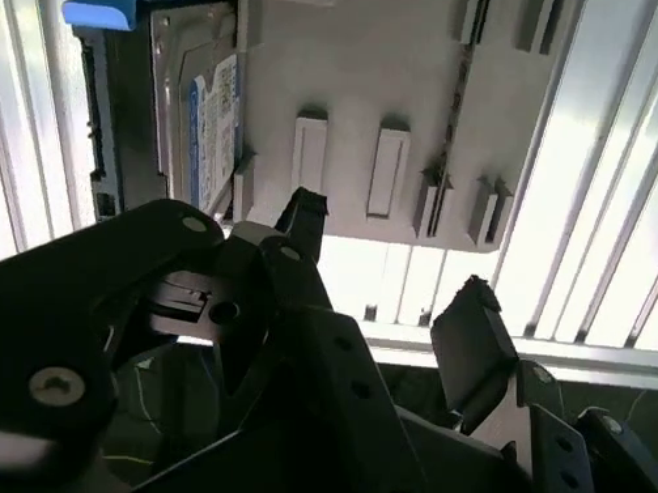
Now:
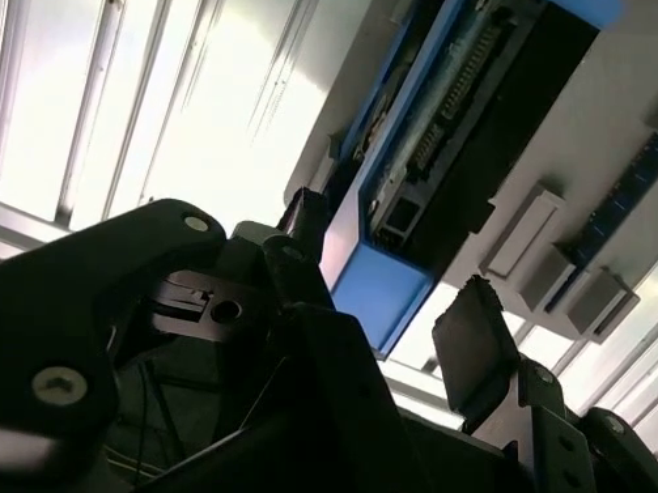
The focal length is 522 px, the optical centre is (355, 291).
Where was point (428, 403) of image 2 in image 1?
[386, 347]
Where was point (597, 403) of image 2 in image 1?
[545, 305]
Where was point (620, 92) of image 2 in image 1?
[414, 19]
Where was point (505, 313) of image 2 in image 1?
[415, 247]
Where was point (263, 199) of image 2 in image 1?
hidden
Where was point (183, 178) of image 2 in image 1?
hidden
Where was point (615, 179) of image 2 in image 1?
[449, 97]
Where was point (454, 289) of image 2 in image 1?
[358, 240]
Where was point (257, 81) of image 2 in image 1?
hidden
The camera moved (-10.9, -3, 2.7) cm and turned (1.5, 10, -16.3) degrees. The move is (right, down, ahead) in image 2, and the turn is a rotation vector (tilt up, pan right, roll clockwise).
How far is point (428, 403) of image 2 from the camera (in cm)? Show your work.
Same point in image 1: (386, 347)
Lens distortion: small
Corrected for the turn = (386, 347) rotated by (-1.5, -10, 16.3) degrees = (277, 355)
Parallax in x = 277 - 428 = -151 px
Pixels from centre = 277 - 355 = -78 px
Depth = (focal length · move right - pixels from centre · move ahead) / parallax = (522 · (-10.9) - (-78) · 2.7) / (-151) = (-5689.8 - (-210.6)) / (-151) = -5479.2 / (-151) = 36.3 cm
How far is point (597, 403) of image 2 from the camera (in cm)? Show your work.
Same point in image 1: (545, 305)
Lens distortion: small
Corrected for the turn = (545, 305) rotated by (-1.5, -10, 16.3) degrees = (436, 356)
Parallax in x = 436 - 597 = -161 px
Pixels from centre = 436 - 355 = 81 px
Depth = (focal length · move right - pixels from centre · move ahead) / parallax = (522 · (-10.9) - 81 · 2.7) / (-161) = (-5689.8 - 218.7) / (-161) = -5908.5 / (-161) = 36.7 cm
